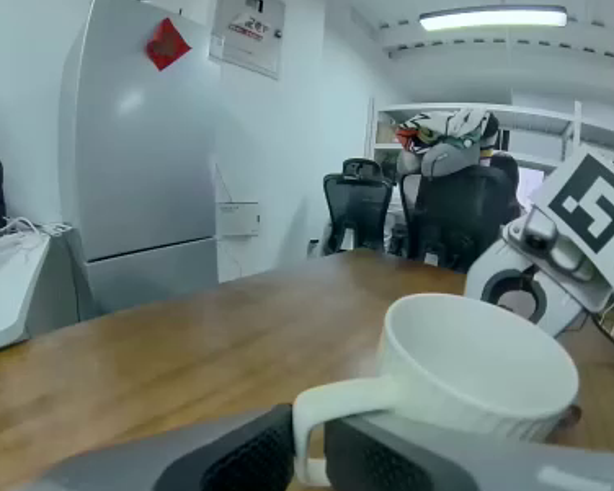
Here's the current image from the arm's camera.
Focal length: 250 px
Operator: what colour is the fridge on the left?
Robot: The fridge is silver-grey.
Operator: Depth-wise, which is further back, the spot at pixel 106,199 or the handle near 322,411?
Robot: The spot at pixel 106,199
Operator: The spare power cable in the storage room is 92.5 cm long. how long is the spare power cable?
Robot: 92.5 cm
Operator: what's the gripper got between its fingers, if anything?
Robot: the handle of a white cup
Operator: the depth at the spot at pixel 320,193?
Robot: 2036 millimeters
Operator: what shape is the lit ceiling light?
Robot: It's a long, narrow rectangle.
